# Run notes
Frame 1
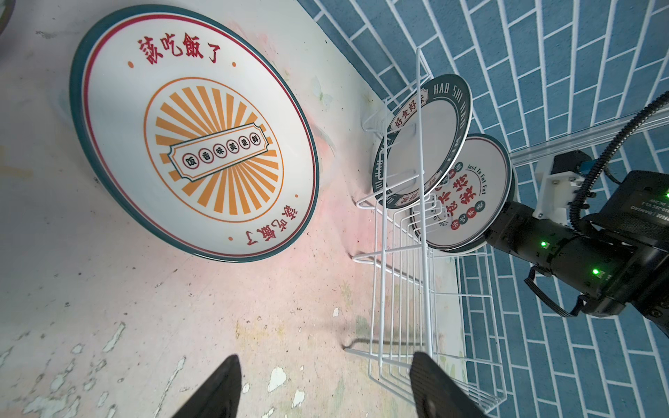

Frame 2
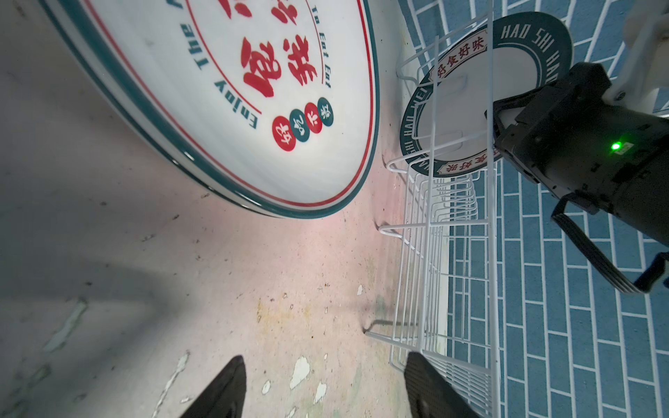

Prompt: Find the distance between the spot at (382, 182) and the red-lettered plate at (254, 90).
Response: Approximately 8.2 inches.

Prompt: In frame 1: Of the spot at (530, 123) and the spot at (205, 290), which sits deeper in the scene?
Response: Looks like the spot at (530, 123).

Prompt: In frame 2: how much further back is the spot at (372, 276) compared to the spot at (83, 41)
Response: 8.3 inches farther.

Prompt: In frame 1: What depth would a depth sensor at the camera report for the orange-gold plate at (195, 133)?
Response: 8.2 inches.

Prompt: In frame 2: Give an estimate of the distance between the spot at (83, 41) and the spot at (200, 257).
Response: Somewhere around 3.2 inches.

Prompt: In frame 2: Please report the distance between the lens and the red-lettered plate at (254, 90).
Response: Roughly 4.8 inches.

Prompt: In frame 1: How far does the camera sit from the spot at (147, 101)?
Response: Looks like 7.2 inches.

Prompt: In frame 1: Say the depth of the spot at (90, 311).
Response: Around 5.6 inches.

